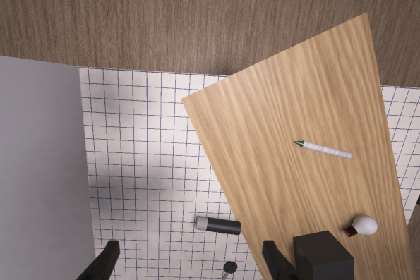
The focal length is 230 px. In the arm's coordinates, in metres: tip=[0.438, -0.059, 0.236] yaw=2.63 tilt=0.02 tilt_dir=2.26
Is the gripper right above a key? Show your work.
Key: at (229, 269)
Spot straight below the gripper: (189, 141)
Offset right in the picture ≈ 0.070 m
Offset up in the picture ≈ -0.229 m
Picture right, in the arm's axes = (cos(yaw), sin(yaw)) = (cos(2.63), sin(2.63)) = (-0.872, 0.490)
Picture up, in the arm's axes = (-sin(yaw), cos(yaw)) = (-0.490, -0.872)
Move = offset right × picture right + offset up × picture up = 0.070 × (-0.872, 0.490) + (-0.229) × (-0.490, -0.872) = (0.051, 0.234) m
Goal = tip + move = (0.438, -0.059) + (0.051, 0.234) = (0.489, 0.175) m
Distance to move = √(0.051² + 0.234²) = 0.239 m
Lined up (within 0.02 m)? 0.239 ≥ 0.02, so no
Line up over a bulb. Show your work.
Bulb: at (362, 226)
Spot straight below the gripper: (189, 141)
Offset right in the picture ≈ 0.268 m
Offset up in the picture ≈ -0.130 m
Picture right, in the arm's axes = (cos(yaw), sin(yaw)) = (cos(2.63), sin(2.63)) = (-0.872, 0.490)
Picture up, in the arm's axes = (-sin(yaw), cos(yaw)) = (-0.490, -0.872)
Move = offset right × picture right + offset up × picture up = 0.268 × (-0.872, 0.490) + (-0.130) × (-0.490, -0.872) = (-0.170, 0.245) m
Goal = tip + move = (0.438, -0.059) + (-0.170, 0.245) = (0.268, 0.186) m
Distance to move = √((-0.170)² + 0.245²) = 0.298 m
Already lined up (within 0.02 m)? 0.298 ≥ 0.02, so no
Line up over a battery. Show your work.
Battery: at (217, 225)
Spot straight below the gripper: (189, 141)
Offset right in the picture ≈ 0.045 m
Offset up in the picture ≈ -0.129 m
Picture right, in the arm's axes = (cos(yaw), sin(yaw)) = (cos(2.63), sin(2.63)) = (-0.872, 0.490)
Picture up, in the arm's axes = (-sin(yaw), cos(yaw)) = (-0.490, -0.872)
Move = offset right × picture right + offset up × picture up = 0.045 × (-0.872, 0.490) + (-0.129) × (-0.490, -0.872) = (0.024, 0.135) m
Goal = tip + move = (0.438, -0.059) + (0.024, 0.135) = (0.462, 0.076) m
Distance to move = √(0.024² + 0.135²) = 0.137 m
Already lined up (within 0.02 m)? 0.137 ≥ 0.02, so no
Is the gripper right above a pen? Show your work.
Pen: at (324, 149)
Spot straight below the gripper: (189, 141)
Offset right in the picture ≈ 0.194 m
Offset up in the picture ≈ -0.008 m
Picture right, in the arm's axes = (cos(yaw), sin(yaw)) = (cos(2.63), sin(2.63)) = (-0.872, 0.490)
Picture up, in the arm's axes = (-sin(yaw), cos(yaw)) = (-0.490, -0.872)
Move = offset right × picture right + offset up × picture up = 0.194 × (-0.872, 0.490) + (-0.008) × (-0.490, -0.872) = (-0.165, 0.102) m
Goal = tip + move = (0.438, -0.059) + (-0.165, 0.102) = (0.273, 0.043) m
Distance to move = √((-0.165)² + 0.102²) = 0.194 m
Lined up (within 0.02 m)? 0.194 ≥ 0.02, so no
